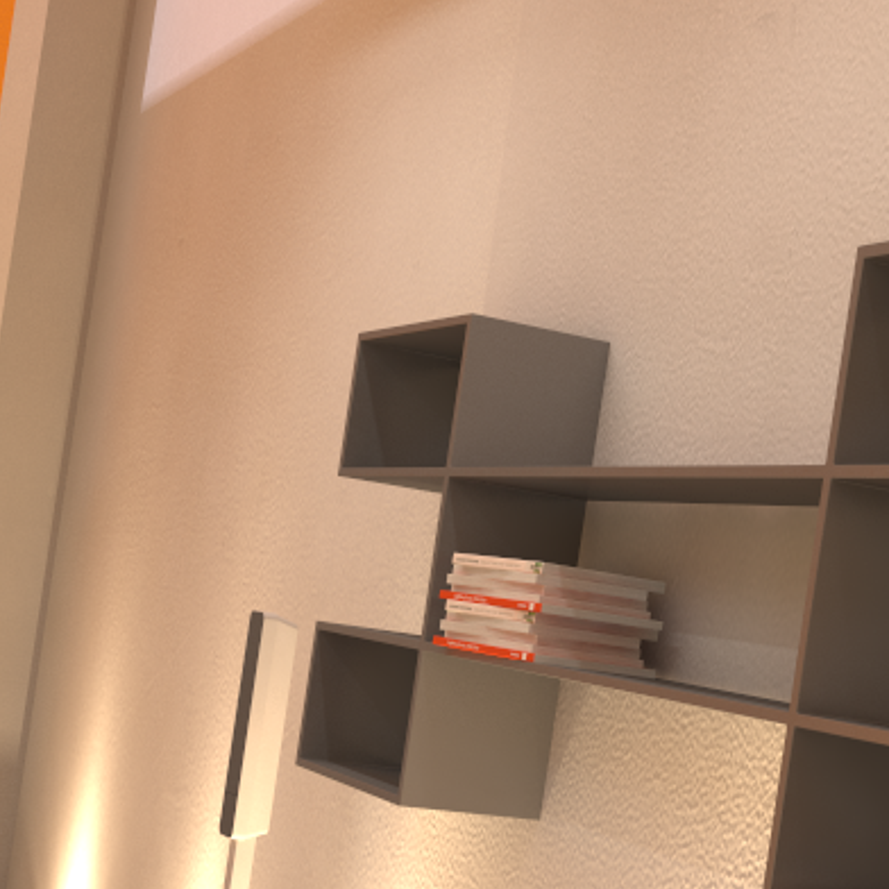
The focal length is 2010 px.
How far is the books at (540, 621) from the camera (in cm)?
302.0
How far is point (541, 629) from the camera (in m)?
3.01
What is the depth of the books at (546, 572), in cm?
302.0
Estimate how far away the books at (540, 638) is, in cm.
302.5
